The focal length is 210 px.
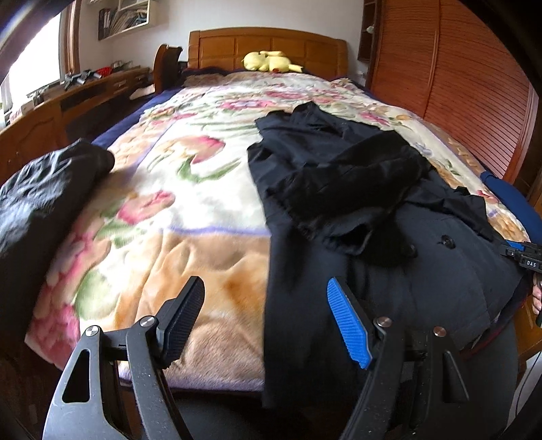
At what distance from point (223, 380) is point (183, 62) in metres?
2.009

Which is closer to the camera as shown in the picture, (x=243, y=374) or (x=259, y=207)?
(x=243, y=374)

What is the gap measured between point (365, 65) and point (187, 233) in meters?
2.259

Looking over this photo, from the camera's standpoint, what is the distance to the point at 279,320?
4.65 inches

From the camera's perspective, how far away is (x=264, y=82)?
118.3cm

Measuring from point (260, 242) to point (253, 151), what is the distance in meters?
0.183

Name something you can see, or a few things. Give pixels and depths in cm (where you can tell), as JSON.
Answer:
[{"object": "floral blanket", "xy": [176, 210], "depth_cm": 22.7}, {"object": "desk", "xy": [84, 91]}, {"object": "large black double-breasted coat", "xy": [356, 210], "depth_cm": 19.7}, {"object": "yellow plush toy", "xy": [271, 61], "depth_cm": 127.5}]

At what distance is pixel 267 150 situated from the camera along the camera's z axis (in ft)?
1.059

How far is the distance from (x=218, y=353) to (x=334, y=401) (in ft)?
0.262

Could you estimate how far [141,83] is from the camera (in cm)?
121.8

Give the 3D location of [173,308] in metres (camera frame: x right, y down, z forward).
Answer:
(-0.041, 0.037, 0.076)

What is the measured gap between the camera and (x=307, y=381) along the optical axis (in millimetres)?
94

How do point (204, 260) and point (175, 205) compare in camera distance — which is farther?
point (175, 205)

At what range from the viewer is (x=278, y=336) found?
0.368 ft

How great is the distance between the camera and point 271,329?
116mm

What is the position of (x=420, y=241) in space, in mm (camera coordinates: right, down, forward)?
(177, 24, 200)

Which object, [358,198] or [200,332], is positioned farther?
[358,198]

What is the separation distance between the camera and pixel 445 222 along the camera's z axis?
0.233 m
